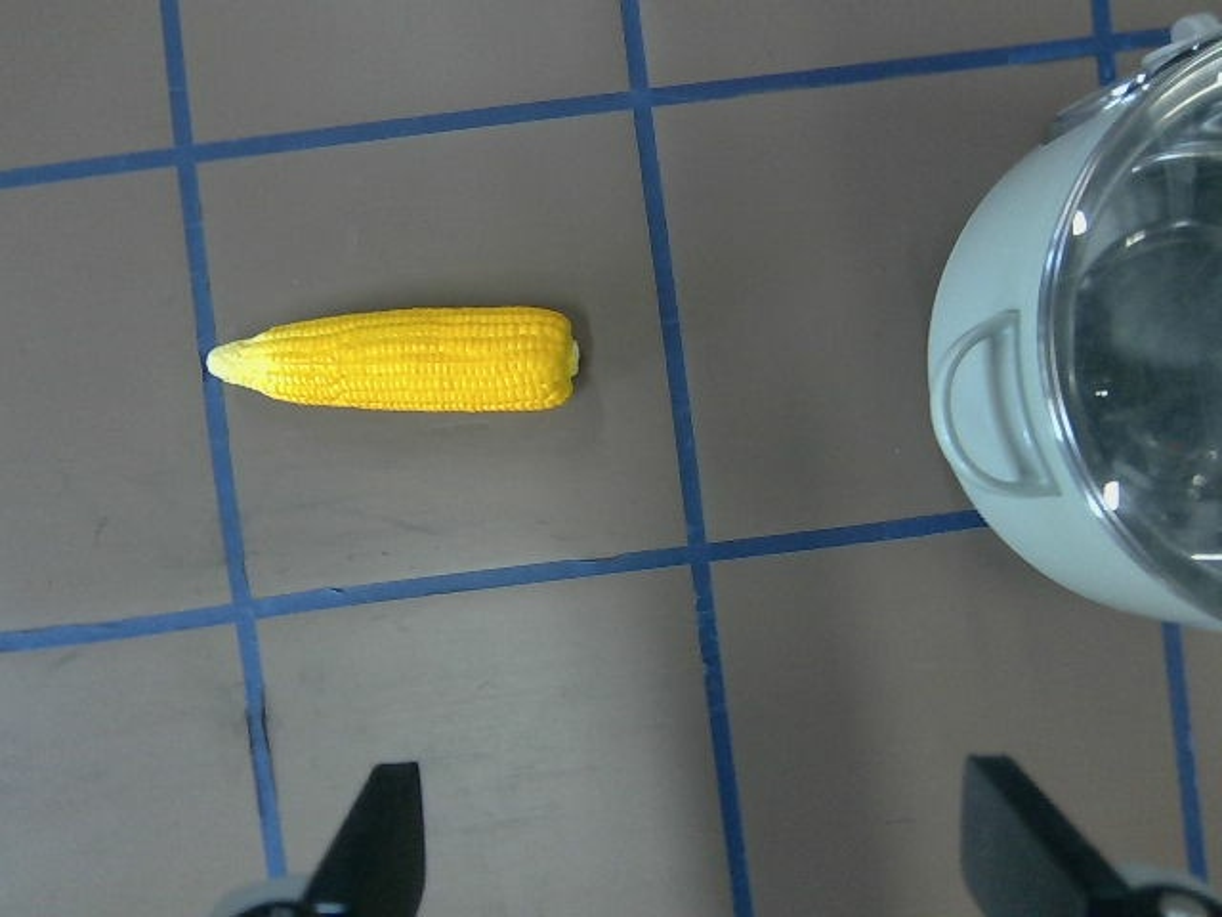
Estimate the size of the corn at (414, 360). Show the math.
Real span ≈ 18.3 cm
Edge pixels: (207, 365), (577, 357)
Apparent span = √((577 − 207)² + (365 − 357)²) = 370 px
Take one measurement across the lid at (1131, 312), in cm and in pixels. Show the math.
Real span ≈ 18.3 cm
Edge pixels: (1131, 81), (1131, 551)
Apparent span = 551 − 81 = 470 px
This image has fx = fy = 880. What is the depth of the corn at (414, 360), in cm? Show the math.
Distance from the camera = focal length × real span ÷ apparent span = 880 × 18.3 ÷ 370 = 43.5 cm
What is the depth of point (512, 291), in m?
0.456
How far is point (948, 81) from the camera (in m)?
0.454
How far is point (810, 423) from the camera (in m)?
0.456
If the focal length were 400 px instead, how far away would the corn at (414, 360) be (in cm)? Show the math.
Distance from the camera = focal length × real span ÷ apparent span = 400 × 18.3 ÷ 370 = 19.8 cm
